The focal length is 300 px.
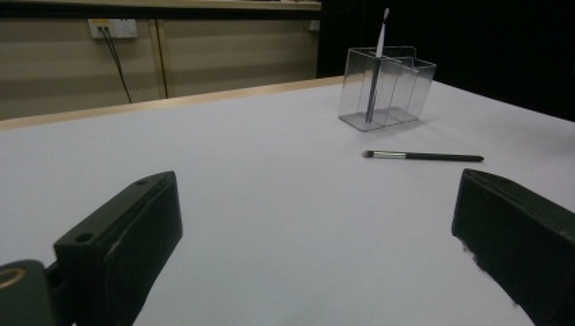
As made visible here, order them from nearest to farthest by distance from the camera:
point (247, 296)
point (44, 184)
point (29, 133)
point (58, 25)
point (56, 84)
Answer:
point (247, 296) < point (44, 184) < point (29, 133) < point (58, 25) < point (56, 84)

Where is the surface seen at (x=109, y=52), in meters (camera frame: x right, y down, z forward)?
(-0.775, -0.482, 1.266)

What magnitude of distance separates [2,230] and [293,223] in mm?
220

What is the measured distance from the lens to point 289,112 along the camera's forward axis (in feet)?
1.49

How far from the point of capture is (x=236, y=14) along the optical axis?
3.668 feet

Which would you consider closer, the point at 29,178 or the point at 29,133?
the point at 29,178

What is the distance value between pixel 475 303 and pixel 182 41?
154.8 cm

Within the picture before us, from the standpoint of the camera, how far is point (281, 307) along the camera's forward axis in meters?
0.18

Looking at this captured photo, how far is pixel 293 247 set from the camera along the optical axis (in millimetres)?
225

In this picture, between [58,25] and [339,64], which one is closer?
[58,25]

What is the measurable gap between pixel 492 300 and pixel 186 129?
0.35 metres

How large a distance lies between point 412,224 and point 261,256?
5.34 inches

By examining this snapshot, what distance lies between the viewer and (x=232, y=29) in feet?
5.04

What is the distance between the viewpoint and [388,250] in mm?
229

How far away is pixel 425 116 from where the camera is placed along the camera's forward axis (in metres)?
0.48

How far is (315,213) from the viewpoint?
0.26m

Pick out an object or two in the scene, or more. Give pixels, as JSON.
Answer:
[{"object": "clear plastic organiser", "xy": [388, 86]}]

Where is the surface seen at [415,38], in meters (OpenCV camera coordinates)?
(0.467, -0.456, 1.070)
